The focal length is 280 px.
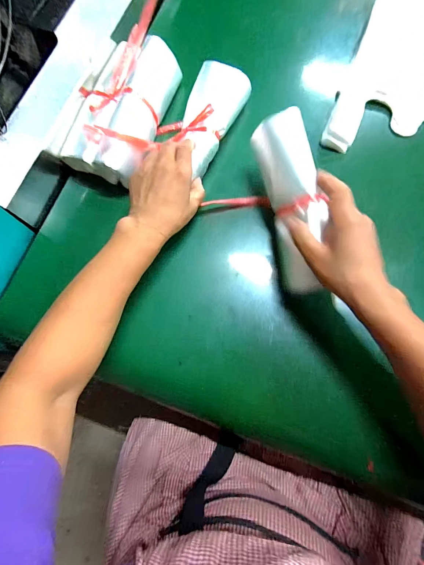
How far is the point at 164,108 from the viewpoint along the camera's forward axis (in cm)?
40.3

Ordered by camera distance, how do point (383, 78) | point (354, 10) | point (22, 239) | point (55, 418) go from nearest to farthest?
point (55, 418) < point (22, 239) < point (383, 78) < point (354, 10)

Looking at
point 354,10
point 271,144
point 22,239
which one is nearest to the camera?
point 271,144

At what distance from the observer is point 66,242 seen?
0.421 m

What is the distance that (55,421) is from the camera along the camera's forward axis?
230mm

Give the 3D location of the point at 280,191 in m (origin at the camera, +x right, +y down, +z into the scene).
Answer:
(0.080, -0.107, 0.324)

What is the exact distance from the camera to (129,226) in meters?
0.305

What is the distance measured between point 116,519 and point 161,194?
0.440 metres

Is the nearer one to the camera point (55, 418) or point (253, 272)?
point (55, 418)

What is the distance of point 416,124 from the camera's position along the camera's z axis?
393mm

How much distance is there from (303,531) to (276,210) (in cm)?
38.3

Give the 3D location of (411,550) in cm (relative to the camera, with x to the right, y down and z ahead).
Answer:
(25.6, 34.5, 35.5)

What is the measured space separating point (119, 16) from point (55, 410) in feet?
1.755

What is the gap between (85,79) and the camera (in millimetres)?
382

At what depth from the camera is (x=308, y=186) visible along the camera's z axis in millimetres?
305

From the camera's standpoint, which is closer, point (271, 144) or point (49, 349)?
point (49, 349)

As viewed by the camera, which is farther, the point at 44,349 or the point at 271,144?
the point at 271,144

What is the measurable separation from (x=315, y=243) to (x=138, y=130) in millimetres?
284

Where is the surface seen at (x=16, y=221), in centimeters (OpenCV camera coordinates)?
(-24.6, -7.7, 34.8)

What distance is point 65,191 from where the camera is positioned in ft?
1.308

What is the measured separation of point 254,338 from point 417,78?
1.440 ft

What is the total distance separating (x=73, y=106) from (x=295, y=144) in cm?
30.3

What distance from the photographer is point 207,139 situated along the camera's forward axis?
36.7cm
